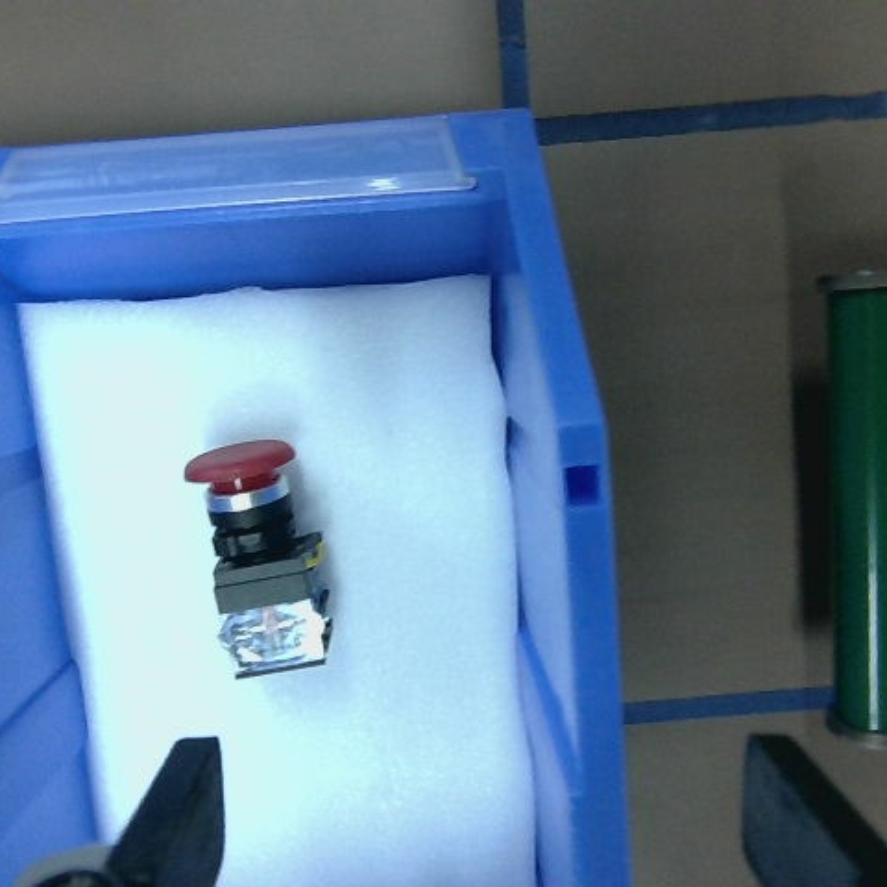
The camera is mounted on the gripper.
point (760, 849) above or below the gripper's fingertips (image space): below
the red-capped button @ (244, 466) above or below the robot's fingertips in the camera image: above
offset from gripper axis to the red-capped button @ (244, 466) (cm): left by 7.2, then up by 3.7
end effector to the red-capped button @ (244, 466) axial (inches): 4.9
